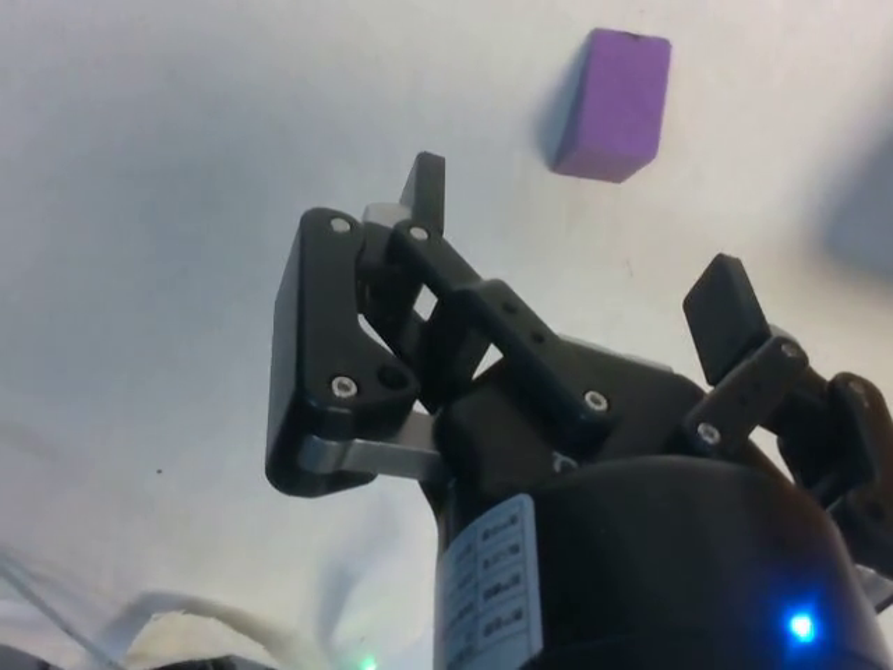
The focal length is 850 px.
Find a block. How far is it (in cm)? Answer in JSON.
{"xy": [611, 133], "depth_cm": 30.1}
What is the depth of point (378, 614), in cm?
54.9
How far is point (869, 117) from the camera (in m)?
0.319
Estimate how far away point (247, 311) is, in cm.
38.9
